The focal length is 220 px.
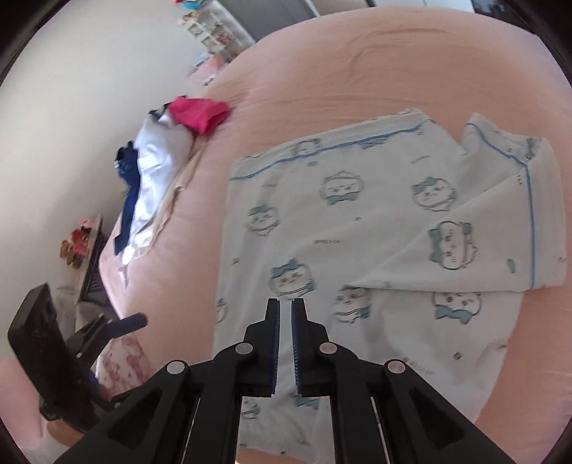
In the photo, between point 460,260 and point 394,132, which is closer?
point 460,260

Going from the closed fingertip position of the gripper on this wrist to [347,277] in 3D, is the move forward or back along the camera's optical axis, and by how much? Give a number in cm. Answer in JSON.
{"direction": "forward", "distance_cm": 2.8}

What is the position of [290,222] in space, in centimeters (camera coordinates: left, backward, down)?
(-0.4, -20.4, -2.3)

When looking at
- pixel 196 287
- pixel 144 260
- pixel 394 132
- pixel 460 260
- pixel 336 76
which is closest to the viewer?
pixel 460 260

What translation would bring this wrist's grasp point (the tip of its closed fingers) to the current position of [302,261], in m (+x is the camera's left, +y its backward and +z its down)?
(-0.013, -0.053, -0.025)

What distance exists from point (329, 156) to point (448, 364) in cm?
20.9

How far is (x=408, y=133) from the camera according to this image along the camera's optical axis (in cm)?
17.6

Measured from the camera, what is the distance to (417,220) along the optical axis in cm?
14.3

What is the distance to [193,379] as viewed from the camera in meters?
0.067

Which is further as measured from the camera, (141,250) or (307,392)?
(141,250)

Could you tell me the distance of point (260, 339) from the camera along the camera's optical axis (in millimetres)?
91

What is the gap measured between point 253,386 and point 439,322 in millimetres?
121

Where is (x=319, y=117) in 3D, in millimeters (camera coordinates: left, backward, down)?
(-46, -257, -175)

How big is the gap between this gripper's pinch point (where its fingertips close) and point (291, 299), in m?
0.045

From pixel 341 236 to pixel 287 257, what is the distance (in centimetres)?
5.0

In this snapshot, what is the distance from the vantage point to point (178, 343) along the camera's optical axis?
8.96 inches

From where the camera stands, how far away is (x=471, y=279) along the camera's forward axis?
111 mm

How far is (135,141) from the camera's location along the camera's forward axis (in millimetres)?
365

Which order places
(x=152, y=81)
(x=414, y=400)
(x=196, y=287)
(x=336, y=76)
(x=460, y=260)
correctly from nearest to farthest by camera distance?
1. (x=414, y=400)
2. (x=460, y=260)
3. (x=196, y=287)
4. (x=336, y=76)
5. (x=152, y=81)

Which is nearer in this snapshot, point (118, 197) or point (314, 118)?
point (314, 118)

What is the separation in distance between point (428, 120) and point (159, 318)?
1.377ft

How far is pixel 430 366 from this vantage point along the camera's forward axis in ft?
0.337

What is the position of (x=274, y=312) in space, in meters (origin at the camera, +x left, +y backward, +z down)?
(0.005, -0.102, 0.031)

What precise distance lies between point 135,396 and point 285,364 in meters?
0.122

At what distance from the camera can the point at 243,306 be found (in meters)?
0.194

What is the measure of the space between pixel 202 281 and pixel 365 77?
375mm

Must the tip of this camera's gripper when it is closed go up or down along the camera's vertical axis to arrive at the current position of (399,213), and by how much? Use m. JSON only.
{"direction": "up", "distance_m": 0.062}
